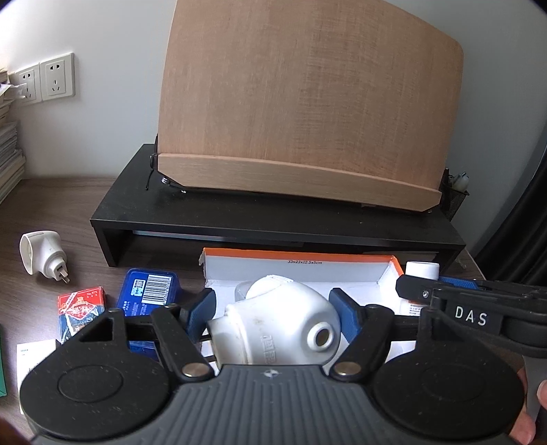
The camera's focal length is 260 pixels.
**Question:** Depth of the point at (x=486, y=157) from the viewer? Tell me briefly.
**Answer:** Close to 454 millimeters.

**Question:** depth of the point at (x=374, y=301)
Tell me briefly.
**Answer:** Estimated at 294 millimeters.

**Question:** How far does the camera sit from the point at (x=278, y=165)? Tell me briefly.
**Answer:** Estimated at 279 millimeters.

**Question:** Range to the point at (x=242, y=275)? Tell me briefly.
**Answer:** 283 millimeters, roughly.

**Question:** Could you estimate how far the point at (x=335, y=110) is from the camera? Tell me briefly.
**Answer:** 270 millimeters or so.

